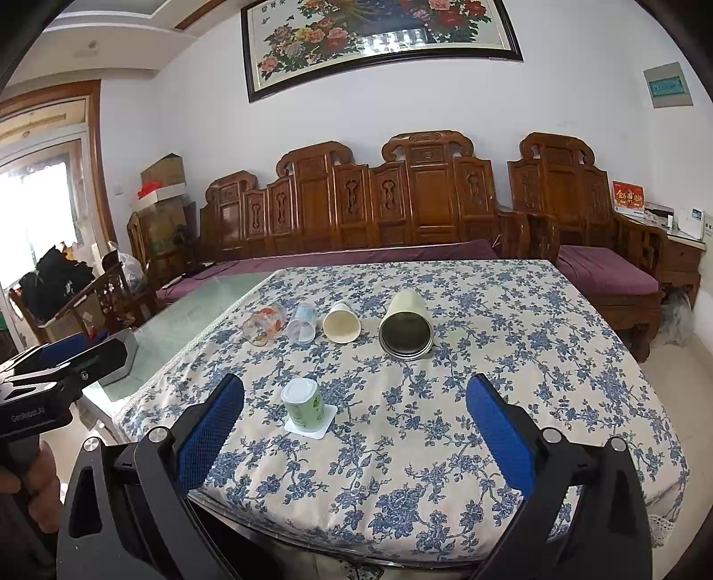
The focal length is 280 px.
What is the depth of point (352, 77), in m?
1.279
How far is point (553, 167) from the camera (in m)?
1.113
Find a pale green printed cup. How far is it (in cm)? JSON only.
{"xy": [301, 395], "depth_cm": 32.8}
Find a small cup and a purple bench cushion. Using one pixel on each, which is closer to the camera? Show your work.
Small cup: at (340, 325), depth ~ 52.4 cm
Purple bench cushion: at (479, 248), depth ~ 124.8 cm
Compare the depths: 52.4 < 124.8
Closer: small cup
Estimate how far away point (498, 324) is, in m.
0.497
